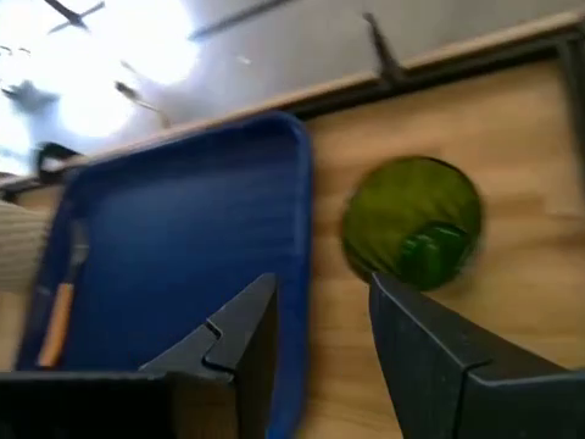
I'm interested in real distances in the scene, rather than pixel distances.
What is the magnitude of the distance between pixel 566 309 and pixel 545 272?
0.029 m

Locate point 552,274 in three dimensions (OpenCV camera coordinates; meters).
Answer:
(0.196, 0.042, 0.296)

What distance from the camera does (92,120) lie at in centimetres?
238.5

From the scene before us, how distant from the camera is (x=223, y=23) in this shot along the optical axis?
6.739ft

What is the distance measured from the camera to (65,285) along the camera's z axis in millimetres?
561

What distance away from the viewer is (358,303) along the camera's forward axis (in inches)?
14.15

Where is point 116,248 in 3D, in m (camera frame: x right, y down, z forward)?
(-0.240, 0.039, 0.537)

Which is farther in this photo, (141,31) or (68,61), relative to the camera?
(68,61)

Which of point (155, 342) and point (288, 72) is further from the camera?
point (288, 72)

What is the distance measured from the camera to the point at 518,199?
32.3cm

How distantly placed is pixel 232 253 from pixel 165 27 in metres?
2.320

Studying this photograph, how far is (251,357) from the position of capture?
0.213 ft

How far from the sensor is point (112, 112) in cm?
230.2

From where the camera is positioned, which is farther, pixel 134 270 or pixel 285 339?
pixel 134 270

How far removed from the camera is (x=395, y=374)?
88 mm

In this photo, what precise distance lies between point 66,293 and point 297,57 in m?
1.438

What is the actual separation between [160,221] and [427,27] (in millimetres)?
1328

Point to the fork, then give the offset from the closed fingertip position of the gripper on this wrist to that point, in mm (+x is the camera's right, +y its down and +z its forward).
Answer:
(60, 309), offset (-334, 106, 438)
